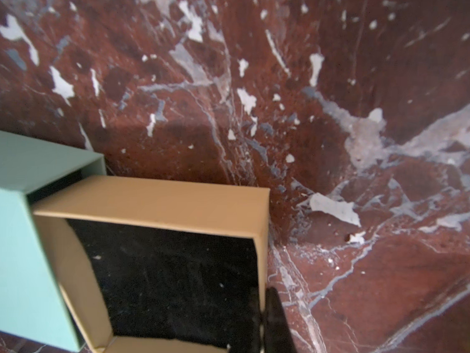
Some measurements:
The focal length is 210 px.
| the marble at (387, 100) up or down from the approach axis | up |
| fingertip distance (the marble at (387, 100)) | 9 cm |
